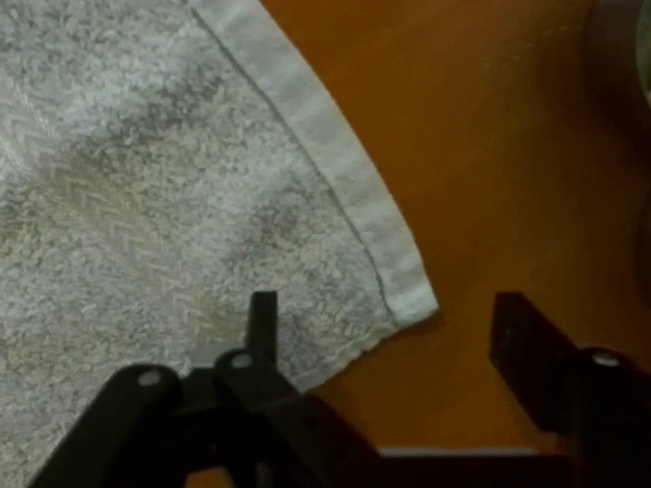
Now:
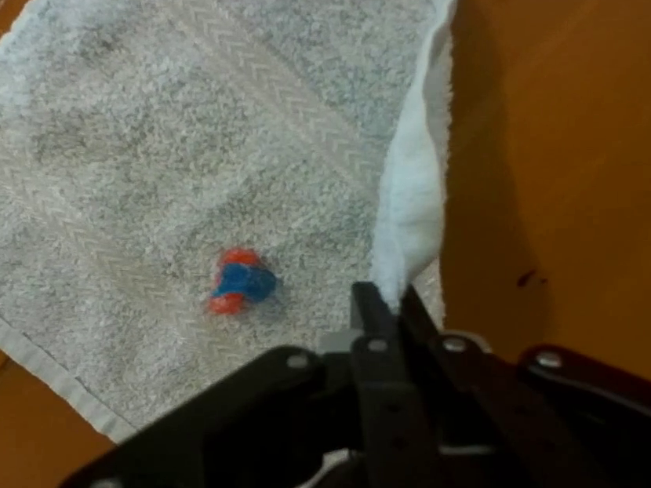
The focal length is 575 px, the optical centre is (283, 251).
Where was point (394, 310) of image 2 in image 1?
on the gripper
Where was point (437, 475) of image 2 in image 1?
on the gripper
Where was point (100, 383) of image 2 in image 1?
out of view
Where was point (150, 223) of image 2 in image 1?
out of view
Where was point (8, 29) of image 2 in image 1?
out of view
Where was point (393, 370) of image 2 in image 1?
on the gripper
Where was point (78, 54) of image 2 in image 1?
out of view
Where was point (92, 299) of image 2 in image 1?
out of view
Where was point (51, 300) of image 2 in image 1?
out of view
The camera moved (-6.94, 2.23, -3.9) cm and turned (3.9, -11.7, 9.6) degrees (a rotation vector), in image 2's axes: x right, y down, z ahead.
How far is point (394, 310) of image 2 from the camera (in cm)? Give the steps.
Match in image 1: it moves with the camera, so can't triangulate
Estimated depth ≈ 15.4 cm
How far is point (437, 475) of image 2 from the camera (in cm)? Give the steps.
Match in image 1: it moves with the camera, so can't triangulate
Estimated depth ≈ 8.0 cm
